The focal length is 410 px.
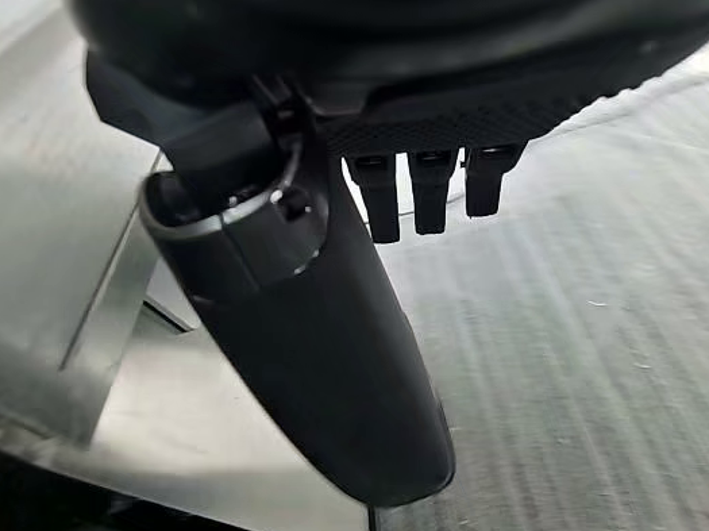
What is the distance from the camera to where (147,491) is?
0.10 meters

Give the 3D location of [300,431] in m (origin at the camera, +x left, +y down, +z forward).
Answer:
(0.010, 0.030, 0.071)

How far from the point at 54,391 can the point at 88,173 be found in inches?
2.07

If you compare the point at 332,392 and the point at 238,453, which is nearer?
the point at 332,392

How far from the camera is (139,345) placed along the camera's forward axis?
110 mm

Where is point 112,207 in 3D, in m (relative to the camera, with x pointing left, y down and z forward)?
(0.063, -0.015, 0.111)

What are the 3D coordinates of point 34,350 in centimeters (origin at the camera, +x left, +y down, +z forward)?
(6.7, 1.8, 8.7)

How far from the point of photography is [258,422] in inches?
5.20

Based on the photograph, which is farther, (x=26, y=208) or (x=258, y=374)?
(x=26, y=208)

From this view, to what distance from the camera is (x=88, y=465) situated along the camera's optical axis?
0.09 meters

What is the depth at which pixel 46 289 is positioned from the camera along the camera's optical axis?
9.2cm

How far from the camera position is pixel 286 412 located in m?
0.07

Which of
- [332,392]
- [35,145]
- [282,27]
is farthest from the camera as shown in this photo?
[35,145]

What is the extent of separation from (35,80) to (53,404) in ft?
0.23

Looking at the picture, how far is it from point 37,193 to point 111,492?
0.237 feet

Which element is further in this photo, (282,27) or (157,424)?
(157,424)

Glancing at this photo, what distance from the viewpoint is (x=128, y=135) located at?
0.427 feet

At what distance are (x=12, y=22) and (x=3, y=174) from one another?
0.101ft

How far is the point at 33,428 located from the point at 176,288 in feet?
0.14

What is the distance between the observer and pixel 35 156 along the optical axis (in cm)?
9.7

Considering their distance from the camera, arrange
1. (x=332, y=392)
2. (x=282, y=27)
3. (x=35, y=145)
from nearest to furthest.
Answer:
(x=282, y=27), (x=332, y=392), (x=35, y=145)

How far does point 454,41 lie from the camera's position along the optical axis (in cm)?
5.1

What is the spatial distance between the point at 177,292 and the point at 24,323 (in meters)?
0.03
